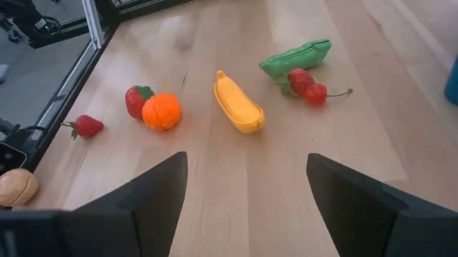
Question: Before approaching the green pea pod, how far must I move horizontally and vertically to be lined up? Roughly is fine. Tell me briefly.
Answer: Go 9 cm right and 4 cm up.

Question: fingertips to the red fruit seen at <139, 93> under 10 cm? Yes or no?
Answer: No.

Question: how far forward must the claw go to be level with the green pea pod
Roughly is fine. Tell me briefly.
Answer: Around 21 cm to go.

